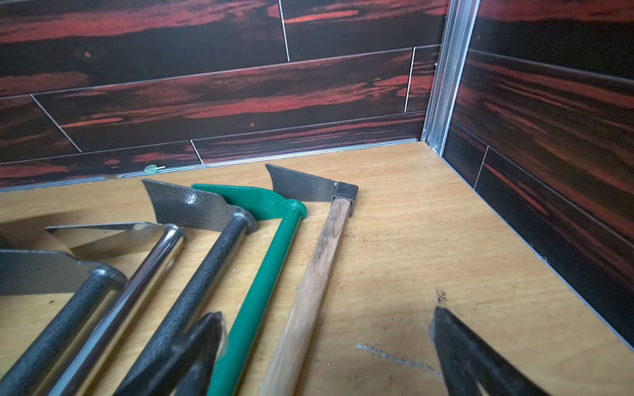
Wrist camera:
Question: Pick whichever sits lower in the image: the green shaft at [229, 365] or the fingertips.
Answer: the green shaft at [229, 365]

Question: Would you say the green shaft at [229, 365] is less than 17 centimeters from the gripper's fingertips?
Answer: yes

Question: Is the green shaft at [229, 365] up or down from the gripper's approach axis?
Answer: down

